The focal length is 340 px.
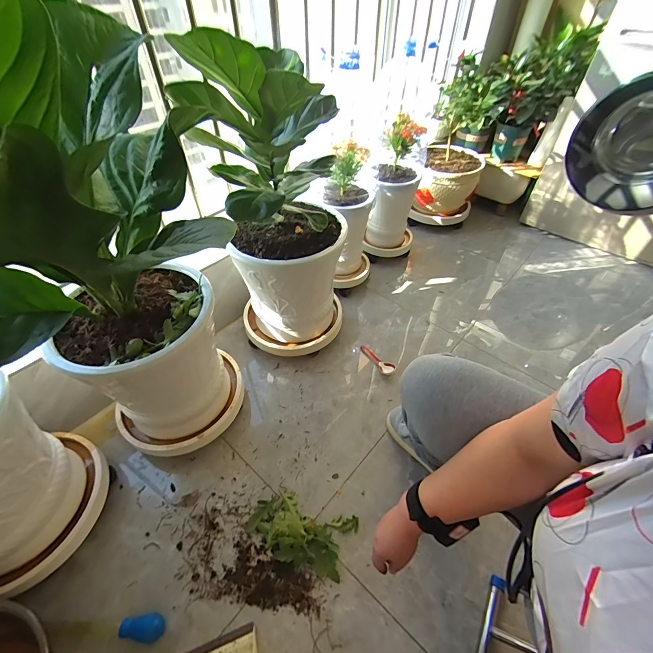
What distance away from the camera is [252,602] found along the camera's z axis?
0.715 m

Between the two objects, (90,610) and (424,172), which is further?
(424,172)

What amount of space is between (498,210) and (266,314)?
1.337m

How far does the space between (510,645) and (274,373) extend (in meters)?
0.850

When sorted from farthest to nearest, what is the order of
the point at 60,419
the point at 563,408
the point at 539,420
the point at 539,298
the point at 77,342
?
the point at 539,298
the point at 60,419
the point at 77,342
the point at 539,420
the point at 563,408

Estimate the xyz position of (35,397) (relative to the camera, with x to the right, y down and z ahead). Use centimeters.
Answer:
(-72.2, 17.6, 83.2)

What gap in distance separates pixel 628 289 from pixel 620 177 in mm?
437

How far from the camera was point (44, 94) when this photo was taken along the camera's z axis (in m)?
0.422

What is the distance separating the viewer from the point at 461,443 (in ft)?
1.579

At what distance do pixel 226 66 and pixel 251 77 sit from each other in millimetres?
47

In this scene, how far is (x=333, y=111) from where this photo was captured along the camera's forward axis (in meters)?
0.753

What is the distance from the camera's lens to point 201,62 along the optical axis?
2.032ft

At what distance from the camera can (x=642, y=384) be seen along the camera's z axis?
8.70 inches

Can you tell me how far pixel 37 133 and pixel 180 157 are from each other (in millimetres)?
248

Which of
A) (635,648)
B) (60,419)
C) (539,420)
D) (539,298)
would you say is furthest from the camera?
(539,298)

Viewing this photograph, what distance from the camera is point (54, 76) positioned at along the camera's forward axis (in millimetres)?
416

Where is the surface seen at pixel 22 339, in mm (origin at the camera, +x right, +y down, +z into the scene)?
(-463, 19, 512)

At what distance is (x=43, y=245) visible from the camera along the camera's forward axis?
0.475m

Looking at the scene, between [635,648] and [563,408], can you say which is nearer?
[635,648]

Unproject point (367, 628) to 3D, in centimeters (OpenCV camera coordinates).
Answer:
(8.4, 62.2, 69.1)

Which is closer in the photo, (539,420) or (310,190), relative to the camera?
(539,420)

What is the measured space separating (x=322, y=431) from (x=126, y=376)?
1.763 feet

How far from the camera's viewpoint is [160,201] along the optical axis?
23.82 inches
